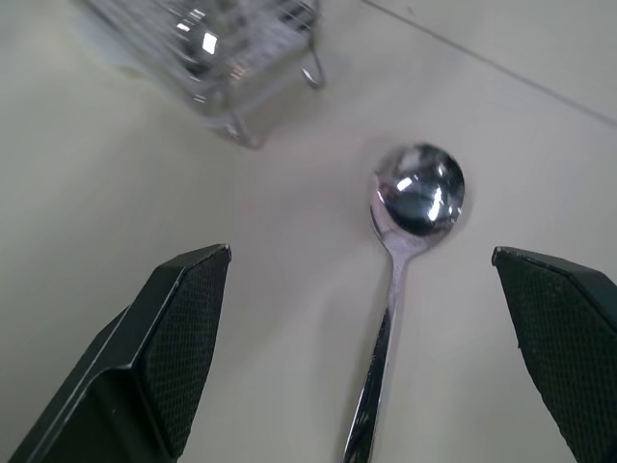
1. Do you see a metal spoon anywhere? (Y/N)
Y
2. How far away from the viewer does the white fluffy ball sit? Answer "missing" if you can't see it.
missing
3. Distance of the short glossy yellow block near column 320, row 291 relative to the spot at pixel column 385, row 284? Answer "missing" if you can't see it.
missing
